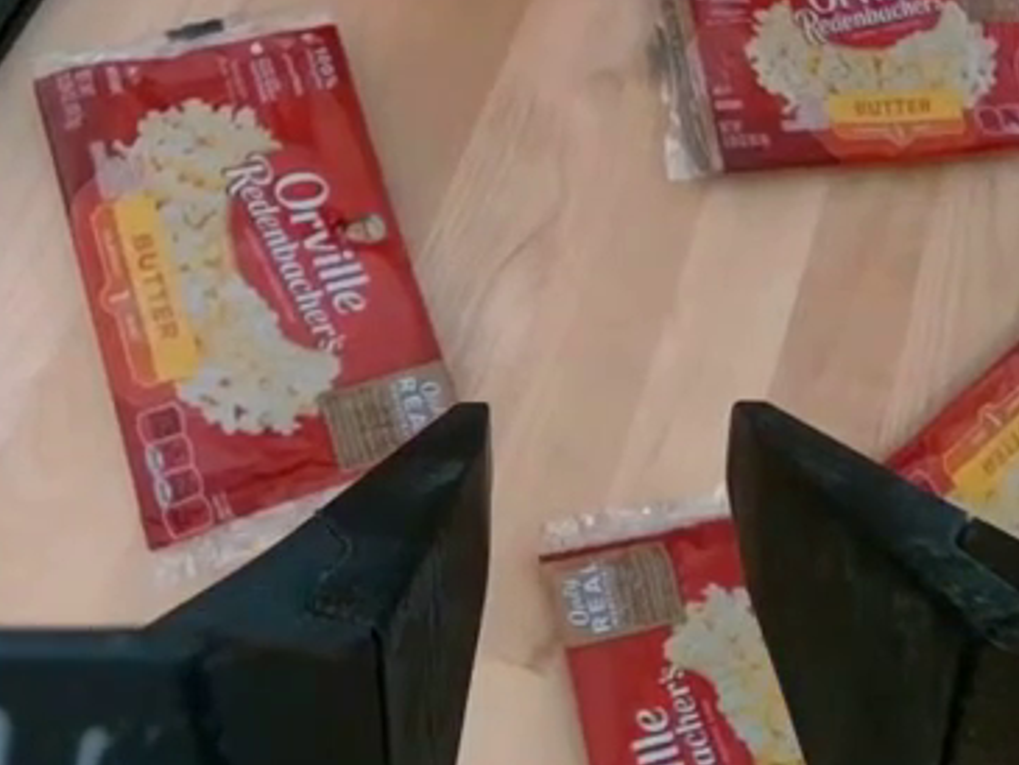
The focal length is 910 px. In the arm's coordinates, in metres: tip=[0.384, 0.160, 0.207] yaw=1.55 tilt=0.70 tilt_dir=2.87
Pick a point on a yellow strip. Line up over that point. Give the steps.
Yellow strip: at (154, 255)
Where the gripper would land: (452, 539)
Gap right in the picture ≈ -0.101 m
Gap up in the picture ≈ 0.086 m
Picture right, in the arm's axes = (cos(yaw), sin(yaw)) = (cos(1.55), sin(1.55)) = (0.021, 1.000)
Picture up, in the arm's axes = (-sin(yaw), cos(yaw)) = (-1.000, 0.021)
Move = gap right × picture right + gap up × picture up = -0.101 × (0.021, 1.000) + 0.086 × (-1.000, 0.021) = (-0.088, -0.099) m
Goal = tip + move = (0.384, 0.160) + (-0.088, -0.099) = (0.296, 0.061) m
Distance to move = √((-0.088)² + (-0.099)²) = 0.132 m
Lined up to begin with (within 0.02 m)? 0.132 ≥ 0.02, so no
